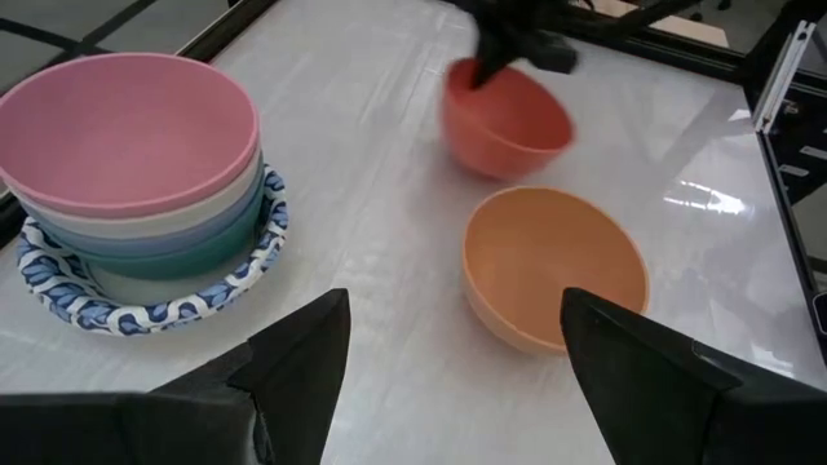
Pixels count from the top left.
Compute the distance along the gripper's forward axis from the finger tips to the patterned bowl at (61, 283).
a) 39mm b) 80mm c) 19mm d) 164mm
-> d) 164mm
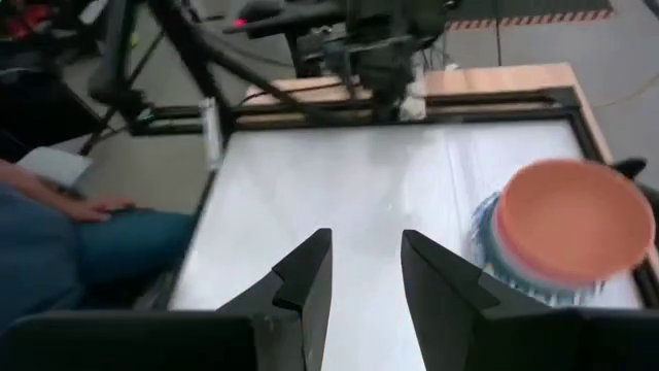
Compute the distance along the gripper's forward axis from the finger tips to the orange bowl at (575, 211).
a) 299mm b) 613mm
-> a) 299mm
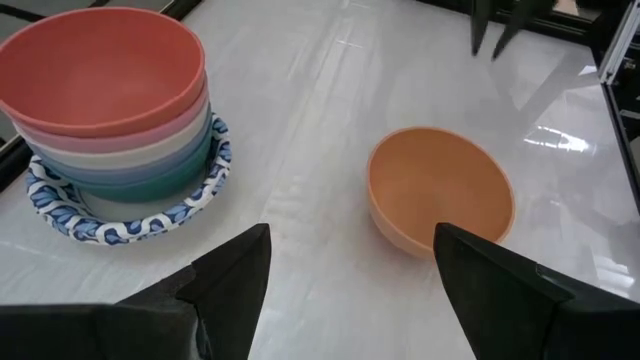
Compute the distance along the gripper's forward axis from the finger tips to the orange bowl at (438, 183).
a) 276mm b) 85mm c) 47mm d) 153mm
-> a) 276mm
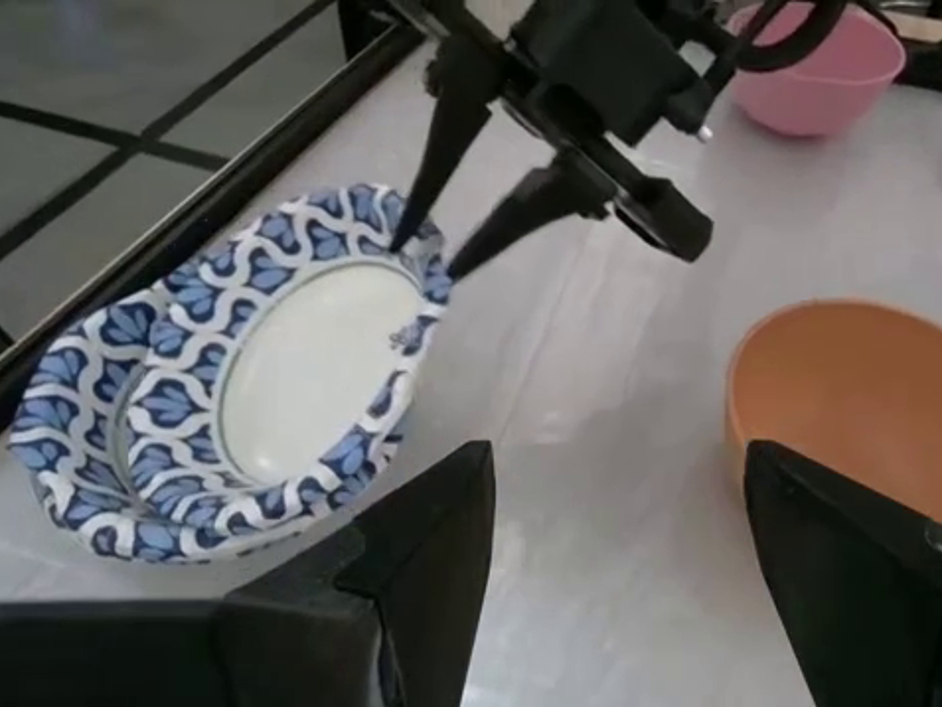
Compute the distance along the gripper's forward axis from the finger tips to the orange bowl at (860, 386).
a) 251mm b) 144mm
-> a) 251mm
